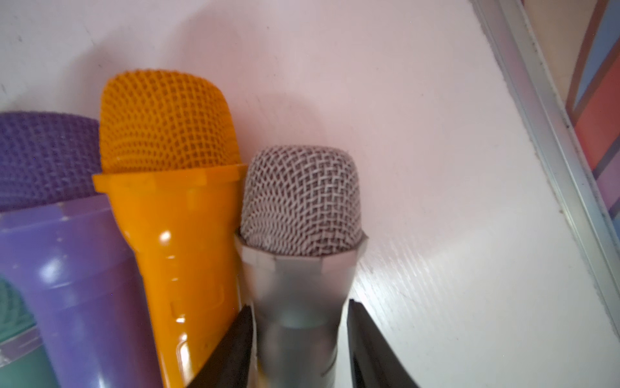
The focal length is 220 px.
> Estimate how far from the lens the surface at (268, 100) is.
About 10.3 centimeters.
> Determine whether the surface at (178, 297) or the surface at (501, 106) is closer to the camera.
The nearer one is the surface at (178, 297).
> camera to the surface at (77, 200) distance pls
Its depth is about 6.7 centimeters.
> Is the surface at (207, 189) less than 10 centimeters away from where the picture was taken? Answer yes or no.
Yes
